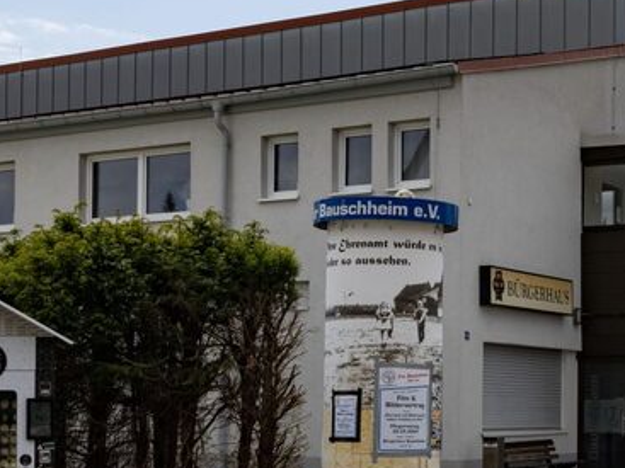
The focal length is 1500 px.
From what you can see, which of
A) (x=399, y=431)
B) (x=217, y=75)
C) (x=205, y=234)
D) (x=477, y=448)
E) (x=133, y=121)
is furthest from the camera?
(x=217, y=75)

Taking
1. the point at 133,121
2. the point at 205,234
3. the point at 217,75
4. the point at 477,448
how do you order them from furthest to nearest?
the point at 217,75, the point at 133,121, the point at 477,448, the point at 205,234

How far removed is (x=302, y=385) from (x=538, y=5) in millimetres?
8919

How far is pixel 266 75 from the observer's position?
2963cm

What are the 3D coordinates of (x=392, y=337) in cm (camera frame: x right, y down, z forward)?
(75, 97, 1407)

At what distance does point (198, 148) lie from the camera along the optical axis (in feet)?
79.9

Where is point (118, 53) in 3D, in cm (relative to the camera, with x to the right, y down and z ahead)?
(-414, -386, 3249)

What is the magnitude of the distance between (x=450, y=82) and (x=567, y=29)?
18.8ft

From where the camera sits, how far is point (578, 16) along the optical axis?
26.0 meters

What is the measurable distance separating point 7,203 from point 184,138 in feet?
13.7

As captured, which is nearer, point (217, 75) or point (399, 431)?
point (399, 431)

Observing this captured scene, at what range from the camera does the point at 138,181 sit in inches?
998

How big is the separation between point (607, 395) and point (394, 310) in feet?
36.7

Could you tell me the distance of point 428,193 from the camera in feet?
70.7

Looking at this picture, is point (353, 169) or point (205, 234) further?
point (353, 169)

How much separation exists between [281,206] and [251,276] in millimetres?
6632

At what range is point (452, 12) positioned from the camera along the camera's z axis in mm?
27330

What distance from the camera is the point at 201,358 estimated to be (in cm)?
1645

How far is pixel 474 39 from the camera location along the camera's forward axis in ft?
88.8

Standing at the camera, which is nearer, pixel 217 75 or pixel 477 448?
pixel 477 448

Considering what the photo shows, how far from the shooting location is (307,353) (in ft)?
71.7

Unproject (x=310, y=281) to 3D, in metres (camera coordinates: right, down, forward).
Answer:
(-0.02, 0.71, 22.48)

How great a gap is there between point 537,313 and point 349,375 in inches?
365
